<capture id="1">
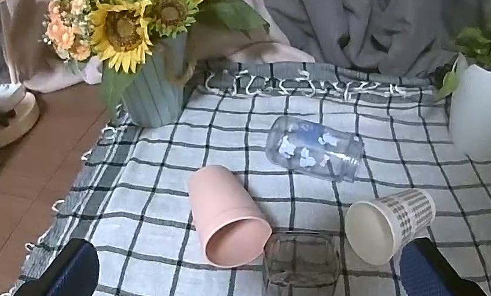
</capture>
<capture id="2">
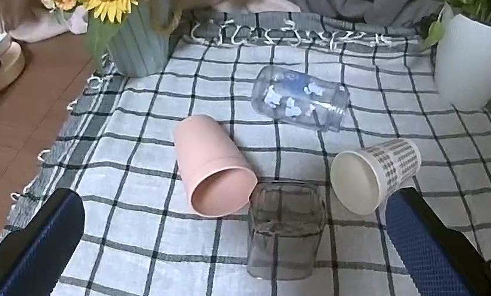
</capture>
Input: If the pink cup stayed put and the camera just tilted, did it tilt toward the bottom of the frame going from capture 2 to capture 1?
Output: no
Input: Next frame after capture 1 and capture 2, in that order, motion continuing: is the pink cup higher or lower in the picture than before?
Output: higher
